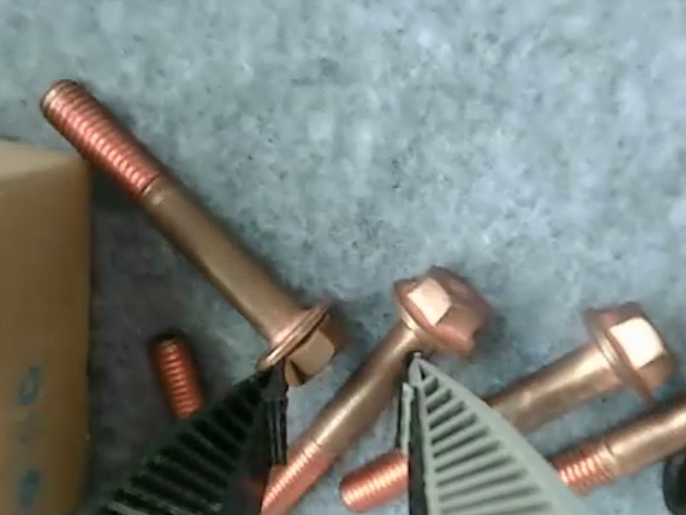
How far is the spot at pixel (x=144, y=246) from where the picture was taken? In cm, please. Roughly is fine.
13 cm

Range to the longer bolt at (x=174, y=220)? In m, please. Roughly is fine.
0.12 m

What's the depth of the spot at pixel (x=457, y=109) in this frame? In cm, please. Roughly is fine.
12 cm

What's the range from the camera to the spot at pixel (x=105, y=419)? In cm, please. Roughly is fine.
15 cm

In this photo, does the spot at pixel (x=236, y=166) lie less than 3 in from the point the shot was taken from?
No

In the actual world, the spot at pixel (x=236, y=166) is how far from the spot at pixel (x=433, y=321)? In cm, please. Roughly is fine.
5 cm

